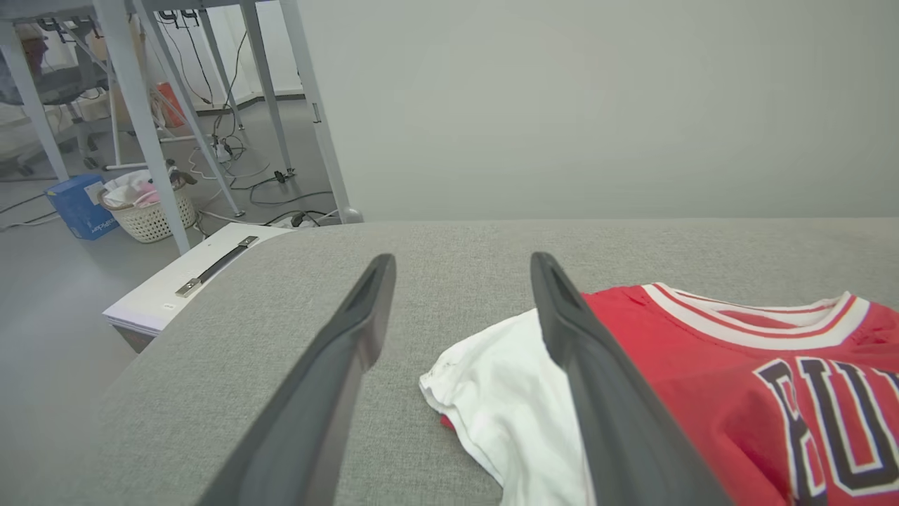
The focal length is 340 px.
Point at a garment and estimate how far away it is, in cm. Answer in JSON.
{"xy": [772, 378], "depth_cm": 15.0}
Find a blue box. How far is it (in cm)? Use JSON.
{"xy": [88, 220], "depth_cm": 116.4}
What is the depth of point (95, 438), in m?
0.227
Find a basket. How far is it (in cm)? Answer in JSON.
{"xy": [142, 220], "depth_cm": 108.1}
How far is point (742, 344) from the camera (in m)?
0.222
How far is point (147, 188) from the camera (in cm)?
111.5
